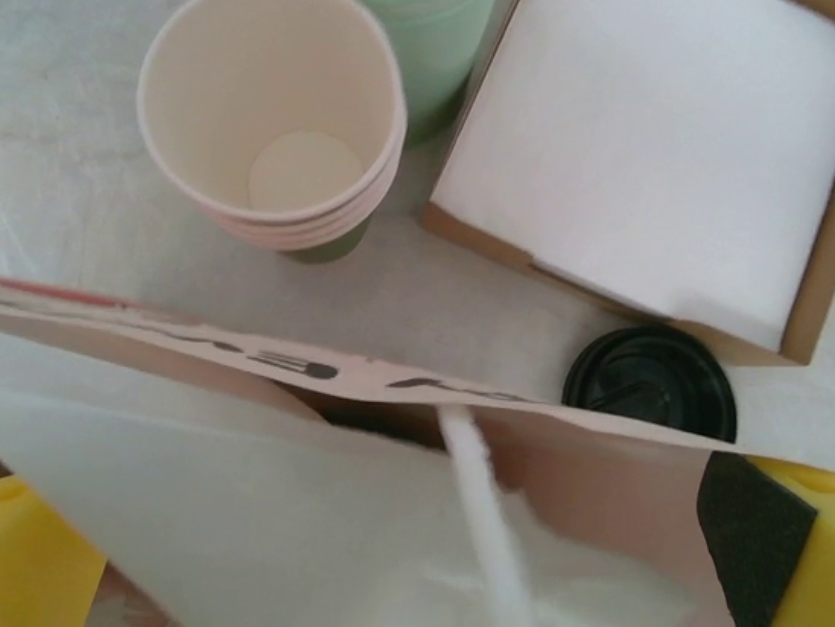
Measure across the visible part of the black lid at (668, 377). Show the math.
Physical size ≈ 8.2 cm
Edge pixels: (578, 357), (732, 392)
Apparent size = sqrt((732 - 578)^2 + (392 - 357)^2) = 158 px
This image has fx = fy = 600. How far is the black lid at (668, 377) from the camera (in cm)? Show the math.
Distance = focal length * physical size / apparent size = 600 * 8.2 / 158 = 31.1 cm
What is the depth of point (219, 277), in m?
0.344
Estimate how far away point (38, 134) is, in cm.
35.5
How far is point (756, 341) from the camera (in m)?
0.310
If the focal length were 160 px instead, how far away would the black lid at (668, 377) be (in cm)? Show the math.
Distance = focal length * physical size / apparent size = 160 * 8.2 / 158 = 8.3 cm
